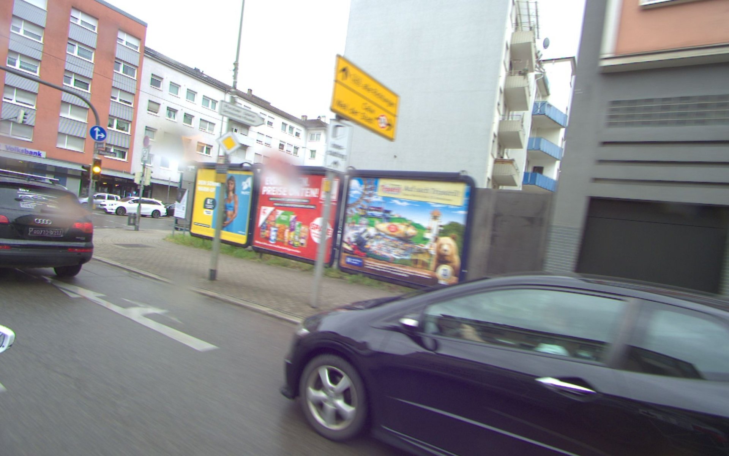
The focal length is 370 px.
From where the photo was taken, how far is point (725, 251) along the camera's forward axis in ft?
21.6

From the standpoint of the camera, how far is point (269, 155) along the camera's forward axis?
185 ft

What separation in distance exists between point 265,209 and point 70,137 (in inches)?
1327

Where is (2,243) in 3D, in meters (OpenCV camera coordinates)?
(-5.30, 0.07, 5.46)

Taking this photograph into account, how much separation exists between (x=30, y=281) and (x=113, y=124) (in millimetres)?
39264

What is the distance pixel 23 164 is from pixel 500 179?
146 feet

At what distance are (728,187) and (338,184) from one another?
27.8ft

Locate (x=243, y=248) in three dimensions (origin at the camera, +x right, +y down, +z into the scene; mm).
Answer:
(-4395, 351, 13419)

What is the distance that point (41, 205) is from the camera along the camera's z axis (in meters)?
5.98

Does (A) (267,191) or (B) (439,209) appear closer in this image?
(B) (439,209)

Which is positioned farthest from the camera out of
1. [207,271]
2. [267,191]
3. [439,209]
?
[267,191]

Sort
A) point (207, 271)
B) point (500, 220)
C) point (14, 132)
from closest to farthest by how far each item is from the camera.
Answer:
point (500, 220)
point (207, 271)
point (14, 132)

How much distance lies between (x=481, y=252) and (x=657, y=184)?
11.4ft

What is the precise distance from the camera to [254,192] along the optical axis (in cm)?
1313

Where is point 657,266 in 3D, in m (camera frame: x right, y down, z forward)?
(5.54, 0.53, 7.12)

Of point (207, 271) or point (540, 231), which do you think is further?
point (207, 271)

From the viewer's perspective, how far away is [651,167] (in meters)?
6.98

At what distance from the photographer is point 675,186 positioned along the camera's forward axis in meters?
6.80

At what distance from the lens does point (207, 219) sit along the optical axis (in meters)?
14.7

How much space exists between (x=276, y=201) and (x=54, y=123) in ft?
113

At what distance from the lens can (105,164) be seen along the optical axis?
37.8 m

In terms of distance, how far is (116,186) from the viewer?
4485cm

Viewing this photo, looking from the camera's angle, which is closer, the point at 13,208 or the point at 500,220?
the point at 13,208
